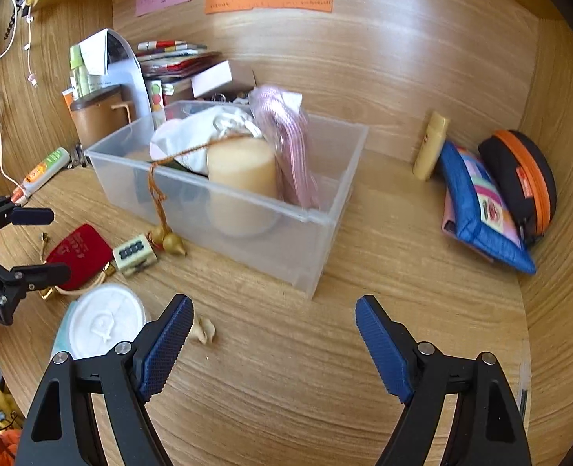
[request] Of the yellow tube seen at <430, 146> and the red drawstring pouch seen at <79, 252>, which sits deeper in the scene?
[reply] The yellow tube
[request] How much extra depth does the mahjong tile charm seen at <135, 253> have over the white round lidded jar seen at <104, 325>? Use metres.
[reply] 0.057m
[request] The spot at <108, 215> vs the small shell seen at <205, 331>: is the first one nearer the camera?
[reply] No
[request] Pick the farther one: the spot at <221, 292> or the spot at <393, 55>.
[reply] The spot at <393, 55>
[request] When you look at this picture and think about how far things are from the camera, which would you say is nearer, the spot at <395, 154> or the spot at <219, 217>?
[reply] The spot at <219, 217>
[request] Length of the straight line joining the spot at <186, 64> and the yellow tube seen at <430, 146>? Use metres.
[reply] 0.353m
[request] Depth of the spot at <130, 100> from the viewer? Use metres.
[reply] 0.281m
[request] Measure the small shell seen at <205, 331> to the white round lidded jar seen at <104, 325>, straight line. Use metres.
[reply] 0.067m
